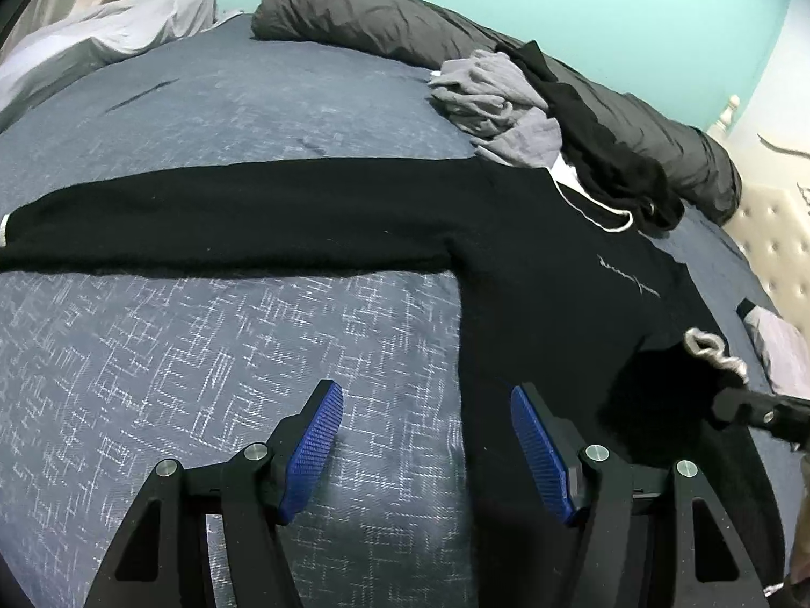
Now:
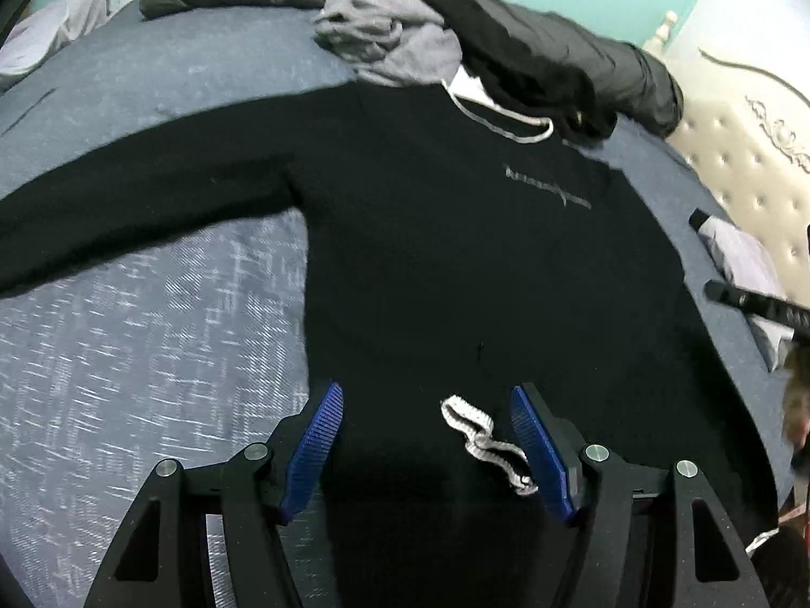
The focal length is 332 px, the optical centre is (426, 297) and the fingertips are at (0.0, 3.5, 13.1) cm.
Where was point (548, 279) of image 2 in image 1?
[628, 355]
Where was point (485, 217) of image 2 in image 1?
[587, 300]
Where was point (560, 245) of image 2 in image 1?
[637, 328]
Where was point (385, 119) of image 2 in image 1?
[511, 201]
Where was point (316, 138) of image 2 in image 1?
[463, 211]
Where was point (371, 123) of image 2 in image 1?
[502, 205]
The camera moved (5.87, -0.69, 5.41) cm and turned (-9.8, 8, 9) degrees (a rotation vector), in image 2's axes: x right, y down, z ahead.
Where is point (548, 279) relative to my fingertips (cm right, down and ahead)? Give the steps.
Same point in image 1: (628, 355)
Lens distortion: too large to triangulate
Depth by eye ~ 22.9 cm
Right of the camera ~ 8.8 cm
Down from the camera ~ -1.3 cm
Offset = (right, down, depth) - fingertips = (8.8, -1.3, 22.9) - (0.0, 3.5, 13.1) = (8.8, -4.8, 9.8) cm
Would closing now pinch that exact spot? no
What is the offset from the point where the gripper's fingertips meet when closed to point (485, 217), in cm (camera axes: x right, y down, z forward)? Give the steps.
Same point in image 1: (587, 300)
Lens distortion: too large to triangulate
Depth by eye ~ 23.7 cm
Right of the camera ~ 4.3 cm
Down from the camera ~ -5.9 cm
Offset = (right, down, depth) - fingertips = (4.3, -5.9, 23.7) - (0.0, 3.5, 13.1) = (4.3, -9.4, 10.6) cm
Would closing now pinch that exact spot? no
